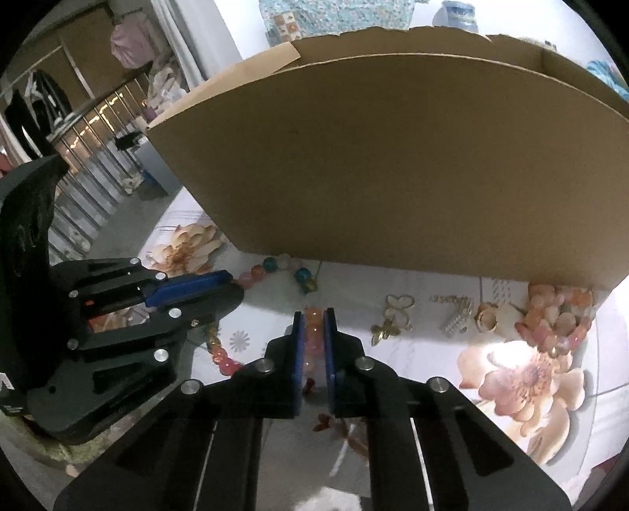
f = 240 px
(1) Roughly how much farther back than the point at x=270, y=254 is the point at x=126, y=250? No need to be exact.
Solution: Compared with the point at x=270, y=254, the point at x=126, y=250 is farther from the lens by 1009 millimeters.
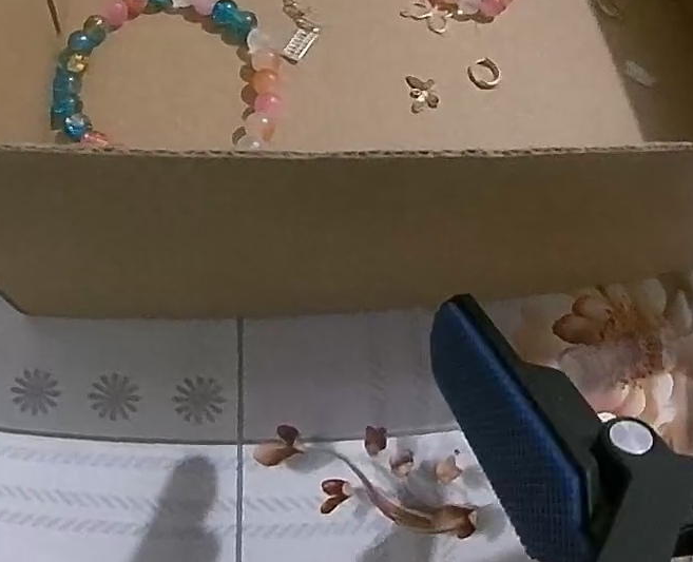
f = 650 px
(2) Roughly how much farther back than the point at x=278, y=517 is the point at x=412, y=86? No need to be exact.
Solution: Compared with the point at x=278, y=517, the point at x=412, y=86 is farther from the lens by 51 millimeters.
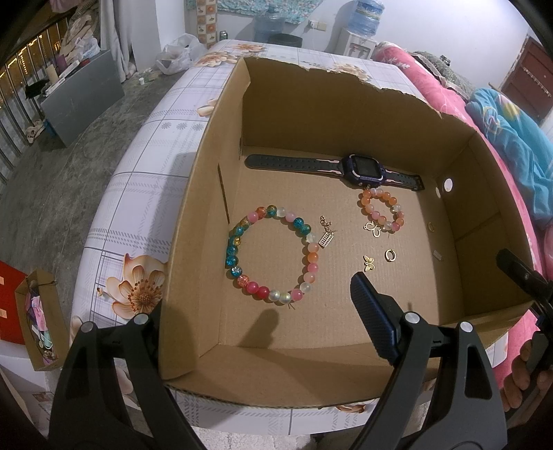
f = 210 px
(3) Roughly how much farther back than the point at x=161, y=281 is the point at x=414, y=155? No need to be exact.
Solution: Compared with the point at x=161, y=281, the point at x=414, y=155 is farther from the lens by 66 millimeters.
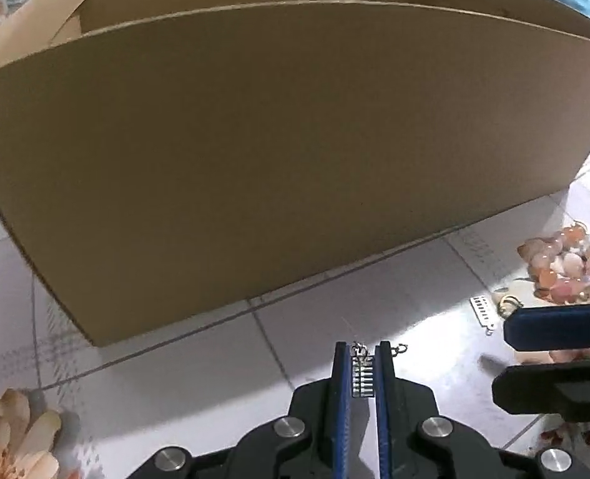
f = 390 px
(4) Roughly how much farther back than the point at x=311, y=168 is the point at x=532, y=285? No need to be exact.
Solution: Compared with the point at x=311, y=168, the point at x=532, y=285 is farther from the lens by 48 millimeters.
